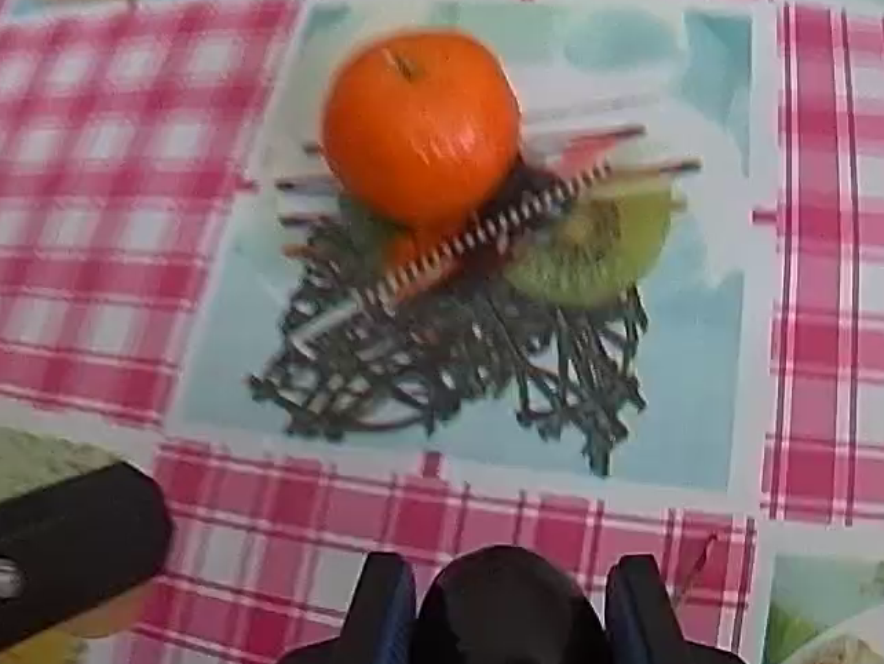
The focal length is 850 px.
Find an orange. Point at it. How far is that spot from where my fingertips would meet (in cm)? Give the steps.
Where the fingertips would meet: at (506, 588), depth ≈ 12.9 cm
Orange: at (417, 115), depth ≈ 15.4 cm
Forward = object depth − fingertip depth = 15.4 − 12.9 = 2.5 cm
Right of the fingertips ≈ -1.6 cm
Down from the fingertips ≈ -8.2 cm
Total distance = √(forward² + right² + down²) = √(2.5² + (-1.6)² + (-8.2)²) = 8.7 cm
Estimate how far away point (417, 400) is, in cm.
16.6
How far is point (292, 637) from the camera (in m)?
0.15
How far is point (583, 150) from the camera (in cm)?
18.1
